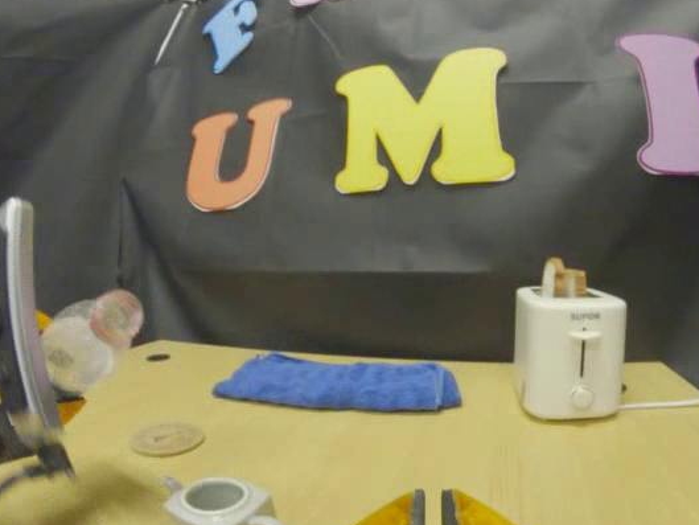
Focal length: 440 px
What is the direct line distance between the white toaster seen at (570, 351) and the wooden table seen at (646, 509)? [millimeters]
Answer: about 244mm
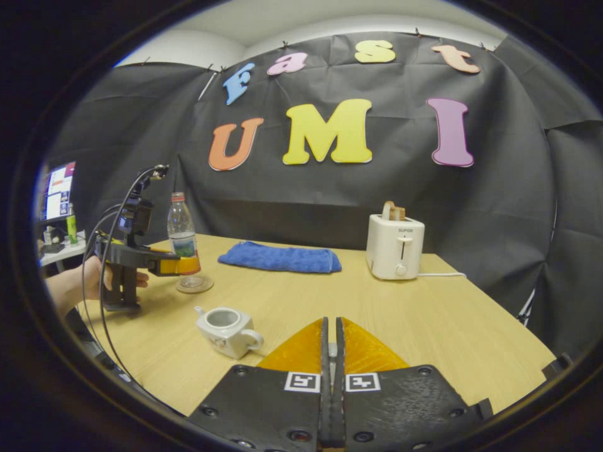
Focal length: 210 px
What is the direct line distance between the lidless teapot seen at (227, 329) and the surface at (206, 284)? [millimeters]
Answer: about 274mm
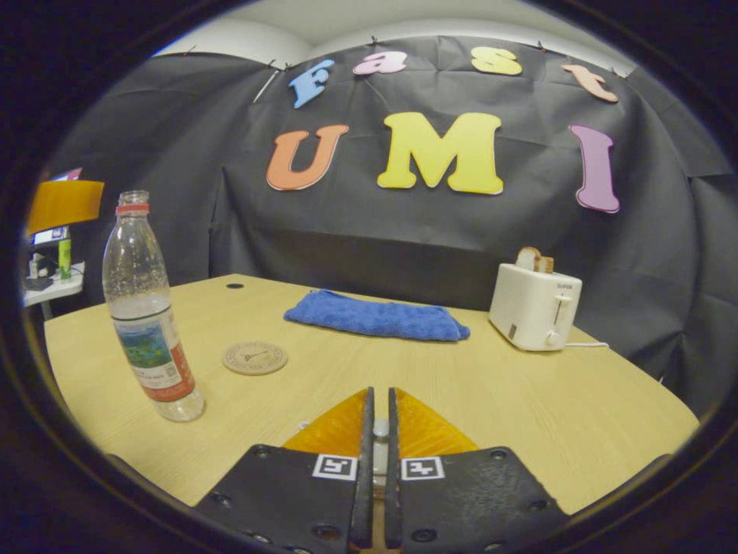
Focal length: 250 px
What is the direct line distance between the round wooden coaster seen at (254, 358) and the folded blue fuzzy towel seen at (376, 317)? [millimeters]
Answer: about 243mm
